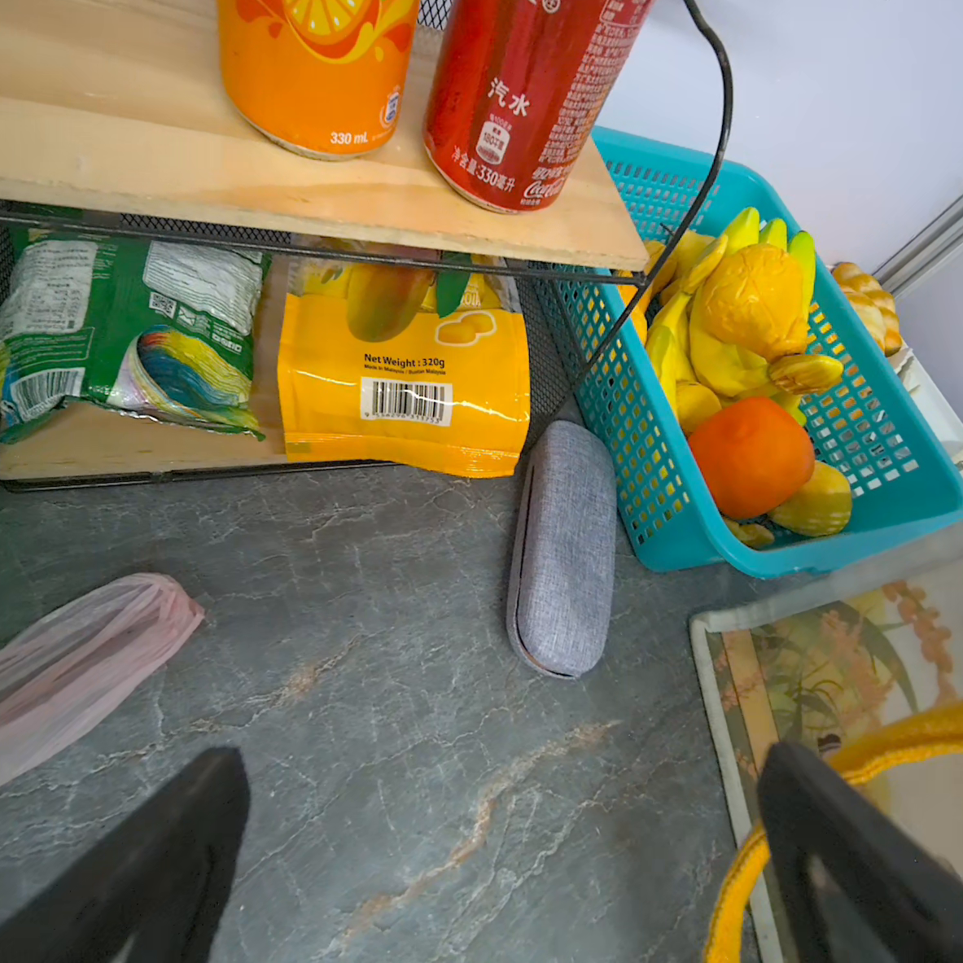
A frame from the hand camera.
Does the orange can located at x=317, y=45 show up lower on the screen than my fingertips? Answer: No.
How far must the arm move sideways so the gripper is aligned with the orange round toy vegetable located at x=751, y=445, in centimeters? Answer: 16.8 cm right.
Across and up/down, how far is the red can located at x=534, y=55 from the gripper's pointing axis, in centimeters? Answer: To center the red can located at x=534, y=55 on the tool axis, the gripper moves 1.7 cm right and 12.1 cm up.
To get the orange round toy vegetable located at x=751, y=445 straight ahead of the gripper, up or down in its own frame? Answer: You'd move down.
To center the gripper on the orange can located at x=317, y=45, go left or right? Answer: Left, that's it.
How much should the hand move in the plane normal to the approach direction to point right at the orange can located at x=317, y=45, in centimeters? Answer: The gripper should go 5.3 cm left and 12.2 cm up.
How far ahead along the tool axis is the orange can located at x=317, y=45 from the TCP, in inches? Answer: About 5.9 in along the axis.
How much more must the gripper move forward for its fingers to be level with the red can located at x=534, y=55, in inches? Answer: Looks like 6.4 in.
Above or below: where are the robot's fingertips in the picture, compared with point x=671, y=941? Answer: The robot's fingertips appear above point x=671, y=941 in the picture.
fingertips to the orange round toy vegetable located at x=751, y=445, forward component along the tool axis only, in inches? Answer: Close to 9.9 in.
